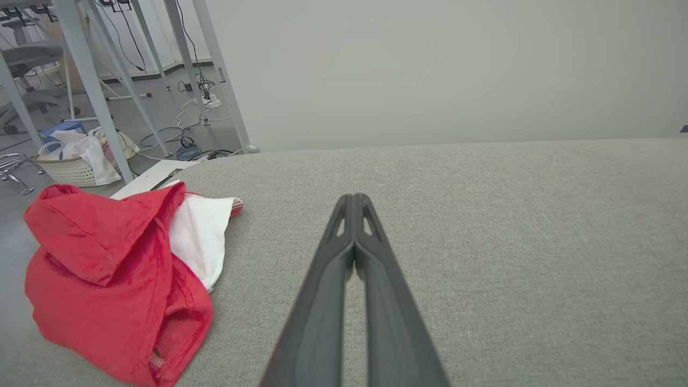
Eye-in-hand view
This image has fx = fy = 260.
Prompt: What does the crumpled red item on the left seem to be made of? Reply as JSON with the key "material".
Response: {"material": "fabric"}

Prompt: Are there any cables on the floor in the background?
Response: Yes, there are loose cables on the floor.

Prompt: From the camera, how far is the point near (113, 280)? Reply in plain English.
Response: Estimated at 8.9 inches.

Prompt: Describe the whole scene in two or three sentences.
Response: A closed grey gripper points out over a mostly empty, grey textured surface with a pale panel behind it. Crumpled red and white cloth lies at the left edge of the surface. Beyond it, the floor holds a basket, loose cables, metal frame legs and part of a wheeled chair.

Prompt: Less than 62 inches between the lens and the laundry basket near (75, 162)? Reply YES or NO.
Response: YES

